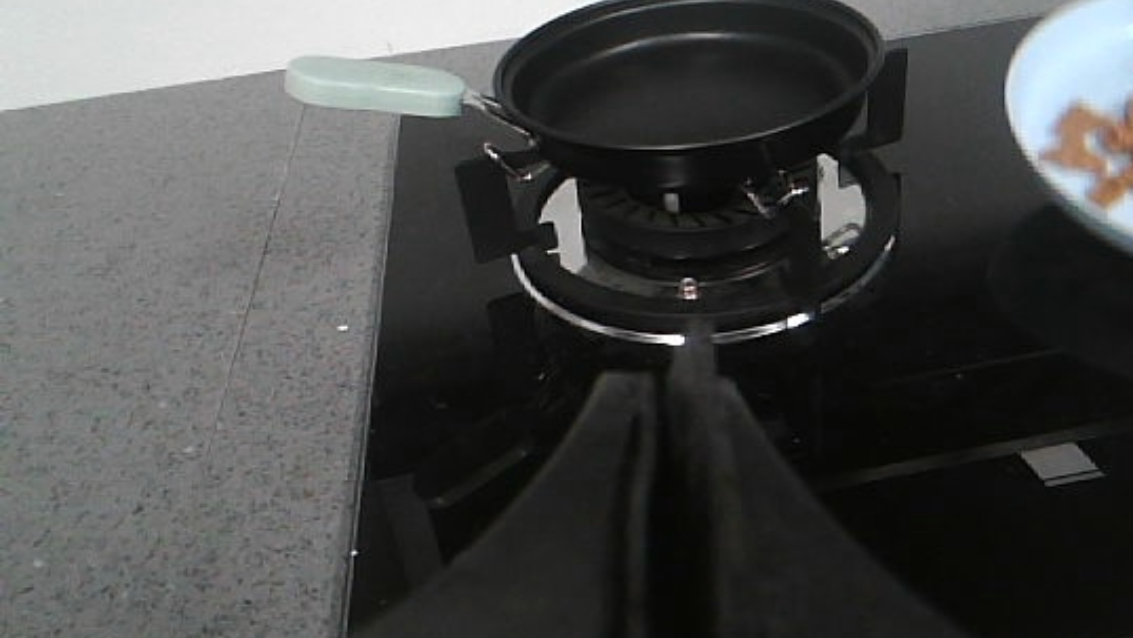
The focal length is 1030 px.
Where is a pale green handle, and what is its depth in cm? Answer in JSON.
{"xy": [344, 83], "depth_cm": 37.3}
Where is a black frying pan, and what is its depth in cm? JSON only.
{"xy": [681, 87], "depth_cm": 48.3}
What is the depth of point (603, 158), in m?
0.377
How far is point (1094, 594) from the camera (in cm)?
30.5
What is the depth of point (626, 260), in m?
0.436
